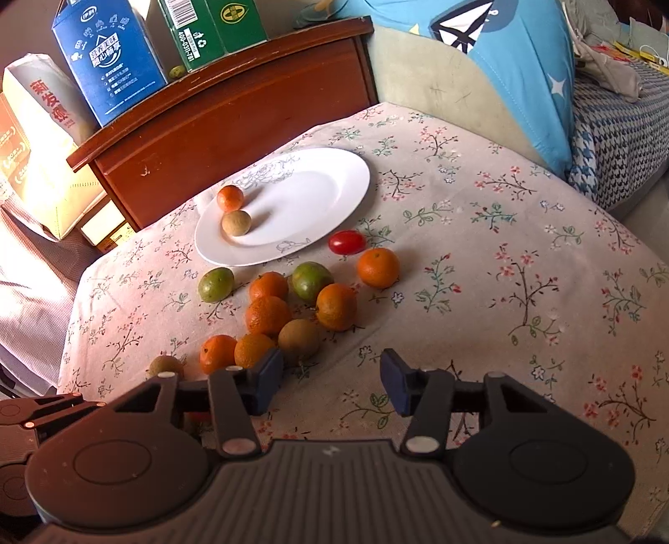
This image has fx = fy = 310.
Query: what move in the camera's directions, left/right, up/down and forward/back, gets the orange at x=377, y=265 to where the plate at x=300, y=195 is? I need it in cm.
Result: 6.5 centimetres left / 8.3 centimetres up / 11.9 centimetres forward
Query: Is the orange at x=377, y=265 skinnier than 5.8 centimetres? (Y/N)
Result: Y
